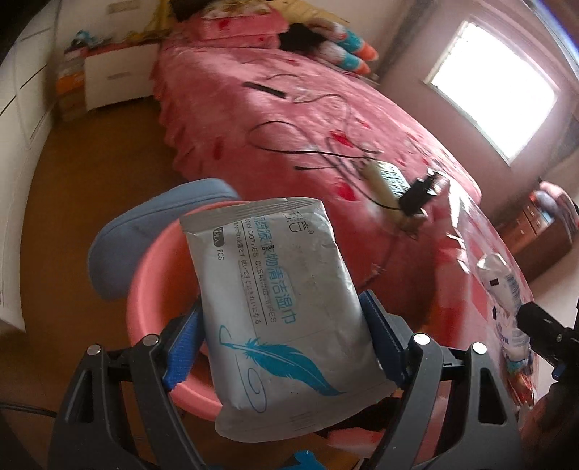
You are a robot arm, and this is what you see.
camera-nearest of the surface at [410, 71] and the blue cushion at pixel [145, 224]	blue cushion at pixel [145, 224]
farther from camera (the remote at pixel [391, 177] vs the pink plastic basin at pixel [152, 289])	remote
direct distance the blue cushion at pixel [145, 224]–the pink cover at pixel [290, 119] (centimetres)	40.8
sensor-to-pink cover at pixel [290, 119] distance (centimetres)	47.9
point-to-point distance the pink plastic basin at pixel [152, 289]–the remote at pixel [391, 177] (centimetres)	47.0
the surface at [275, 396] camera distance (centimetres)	7.2
